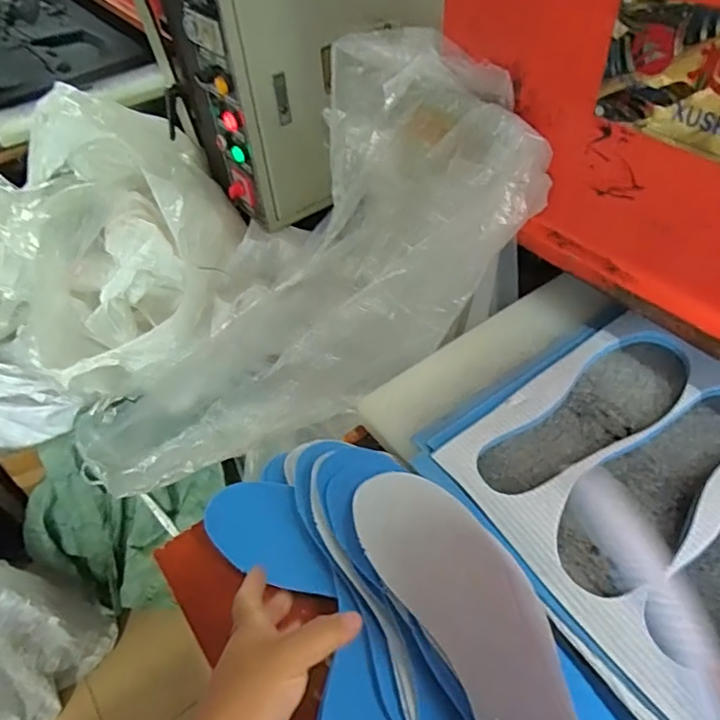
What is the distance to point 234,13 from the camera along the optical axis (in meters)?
0.83

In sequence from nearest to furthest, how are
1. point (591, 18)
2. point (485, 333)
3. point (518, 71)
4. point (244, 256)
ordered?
point (591, 18) < point (518, 71) < point (485, 333) < point (244, 256)

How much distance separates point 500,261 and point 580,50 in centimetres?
23.2

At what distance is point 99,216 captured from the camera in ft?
3.40

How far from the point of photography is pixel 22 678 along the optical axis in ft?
4.00

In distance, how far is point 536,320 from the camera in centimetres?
66.0

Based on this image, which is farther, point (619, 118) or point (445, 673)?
point (619, 118)

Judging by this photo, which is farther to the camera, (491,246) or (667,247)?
(491,246)

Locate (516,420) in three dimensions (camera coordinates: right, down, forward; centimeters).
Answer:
(15.7, 6.1, 55.7)

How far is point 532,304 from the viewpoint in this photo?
26.55 inches

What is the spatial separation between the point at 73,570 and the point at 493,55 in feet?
4.29

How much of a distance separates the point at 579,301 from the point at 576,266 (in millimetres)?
65

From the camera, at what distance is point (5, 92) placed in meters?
1.19

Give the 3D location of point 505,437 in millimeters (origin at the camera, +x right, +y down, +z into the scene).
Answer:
(144, 76, 550)

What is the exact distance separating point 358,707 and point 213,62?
93.1 centimetres

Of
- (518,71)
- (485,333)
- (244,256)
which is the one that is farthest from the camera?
(244,256)

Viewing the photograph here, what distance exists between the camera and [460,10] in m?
0.58

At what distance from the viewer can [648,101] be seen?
47.2 cm

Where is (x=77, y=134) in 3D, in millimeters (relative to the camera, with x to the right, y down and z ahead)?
(-517, -411, 1019)

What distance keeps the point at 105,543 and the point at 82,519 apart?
0.09 meters

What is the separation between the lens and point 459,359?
62.7 cm

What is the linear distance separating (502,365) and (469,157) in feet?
0.75
